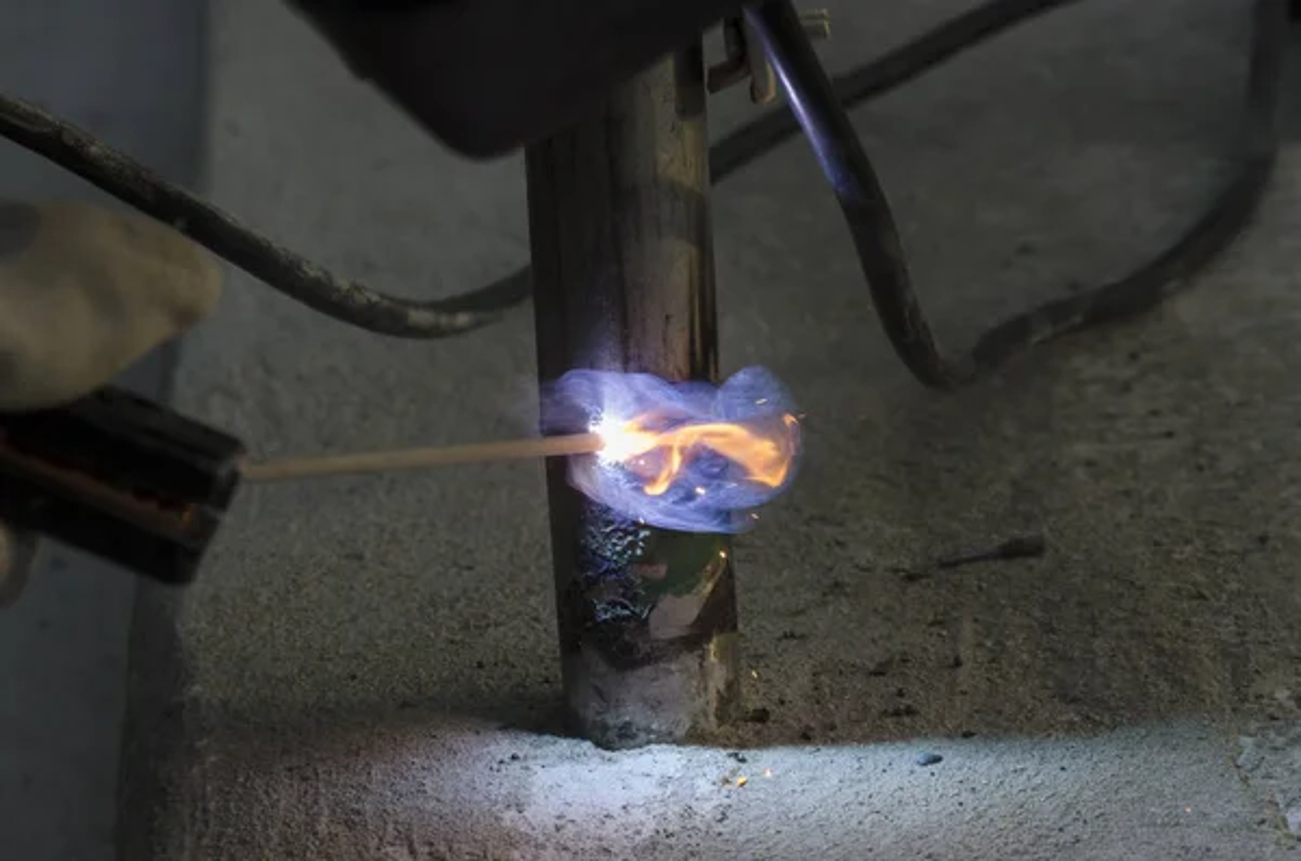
Measured from the camera, the metal debris on ground at (998, 551) is 1.21 meters away.
In the real world, the longest dimension of the metal debris on ground at (998, 551) is about 0.06 meters.
